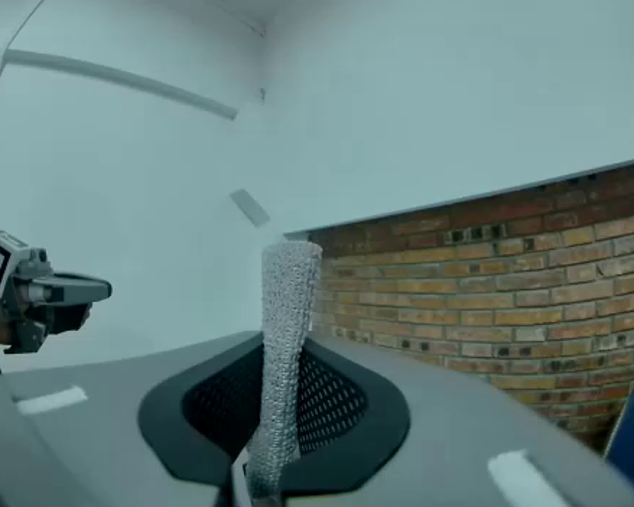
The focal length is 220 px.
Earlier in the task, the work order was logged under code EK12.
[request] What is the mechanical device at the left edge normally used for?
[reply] Gripping and moving things
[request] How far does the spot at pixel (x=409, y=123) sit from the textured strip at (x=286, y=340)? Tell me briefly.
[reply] 32.2 inches or so.
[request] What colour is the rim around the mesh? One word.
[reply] Black
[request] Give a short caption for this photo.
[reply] Textured strip upright near a brick wall
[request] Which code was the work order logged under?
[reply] The work order was logged under code EK12.
